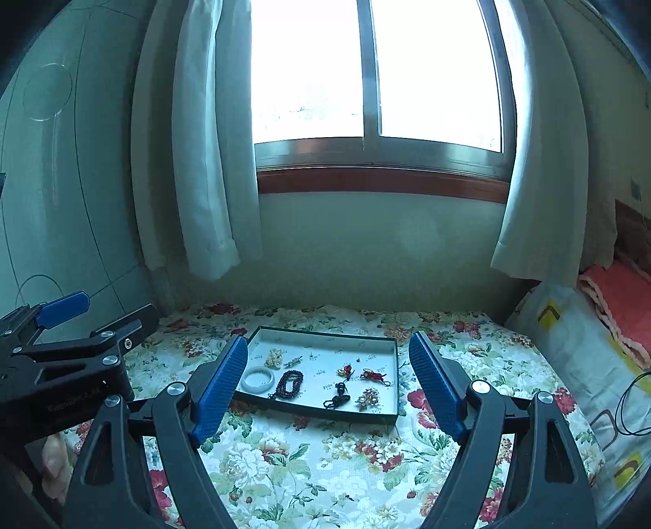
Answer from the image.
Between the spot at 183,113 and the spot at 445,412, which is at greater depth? The spot at 183,113.
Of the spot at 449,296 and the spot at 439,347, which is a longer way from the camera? The spot at 449,296.
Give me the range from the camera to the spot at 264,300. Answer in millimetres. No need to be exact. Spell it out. Eight hundred twenty millimetres.
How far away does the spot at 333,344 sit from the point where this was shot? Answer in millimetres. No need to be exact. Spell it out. Five hundred seventy-one millimetres.
